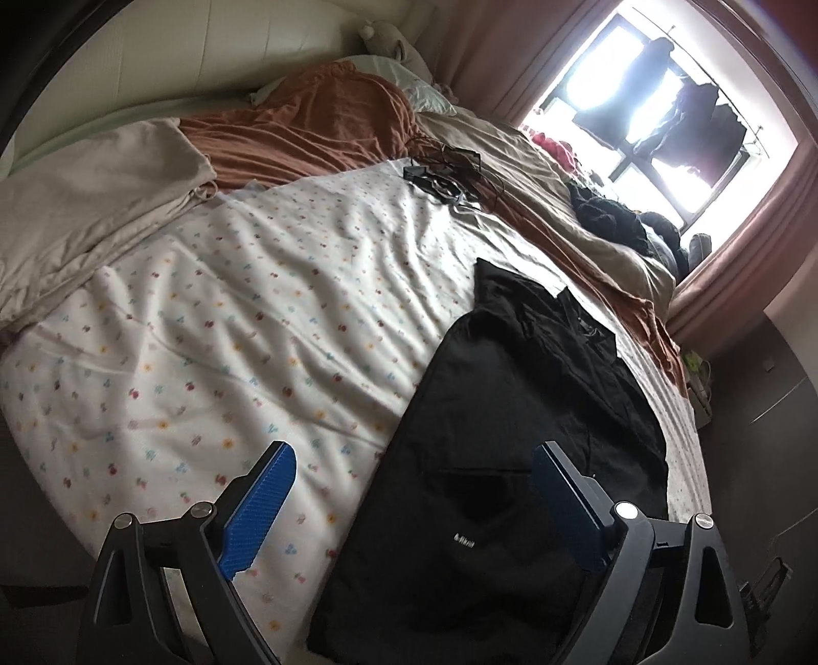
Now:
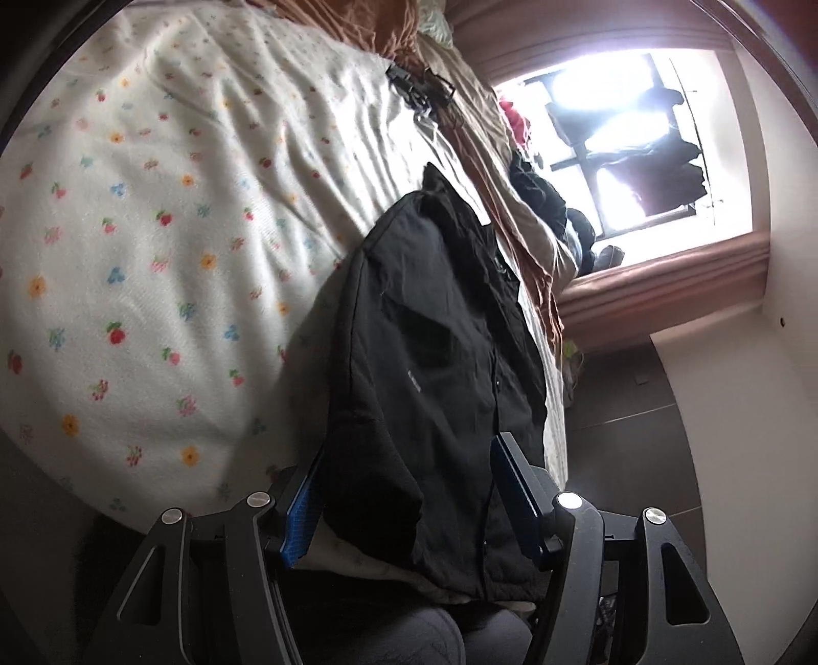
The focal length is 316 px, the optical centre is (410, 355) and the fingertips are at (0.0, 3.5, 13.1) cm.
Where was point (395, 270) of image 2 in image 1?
[439, 439]
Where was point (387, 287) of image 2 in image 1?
[430, 463]
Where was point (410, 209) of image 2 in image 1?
[454, 348]
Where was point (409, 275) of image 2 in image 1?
[458, 432]
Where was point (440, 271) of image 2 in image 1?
[503, 396]
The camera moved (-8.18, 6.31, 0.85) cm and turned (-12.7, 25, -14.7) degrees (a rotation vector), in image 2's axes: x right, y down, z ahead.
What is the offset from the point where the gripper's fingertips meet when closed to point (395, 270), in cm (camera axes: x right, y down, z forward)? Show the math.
Same point in image 1: (439, 439)
Lens distortion: small
With the camera's turn undone = (439, 439) rotated by (12.7, -25, 14.7) degrees = (284, 356)
Shift in x = 284 − 395 = -111 px
Pixels from centre = 284 − 410 = -126 px
Depth = (focal length × move right − pixels from centre × move ahead) / shift = (316 × (-8.18) − (-126) × 0.85) / (-111) = (-2584.88 − (-107.1)) / (-111) = -2477.78 / (-111) = 22.3 cm
Right of the camera = (x − centre x) × depth / focal length = (395 − 410) × 22.3 / 316 = -1.1 cm
Down from the camera = (y − centre y) × depth / focal length = (270 − 355) × 22.3 / 316 = -6.0 cm
Offset = (right, down, depth) − fingertips = (-1.1, -6.0, 22.3) − (0.0, 3.5, 13.1) = (-1.1, -9.5, 9.2) cm
Between the fingers? no
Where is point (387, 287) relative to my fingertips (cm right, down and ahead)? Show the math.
Same point in image 1: (430, 463)
Lens distortion: small
With the camera's turn undone = (430, 463) rotated by (12.7, -25, 14.7) degrees = (269, 378)
Shift in x = 269 − 387 = -118 px
Pixels from centre = 269 − 410 = -141 px
Depth = (focal length × move right − pixels from centre × move ahead) / shift = (316 × (-8.18) − (-141) × 0.85) / (-118) = (-2584.88 − (-119.85)) / (-118) = -2465.03 / (-118) = 20.9 cm
Right of the camera = (x − centre x) × depth / focal length = (387 − 410) × 20.9 / 316 = -1.5 cm
Down from the camera = (y − centre y) × depth / focal length = (287 − 355) × 20.9 / 316 = -4.5 cm
Offset = (right, down, depth) − fingertips = (-1.5, -4.5, 20.9) − (0.0, 3.5, 13.1) = (-1.5, -8.0, 7.8) cm
Between the fingers? no
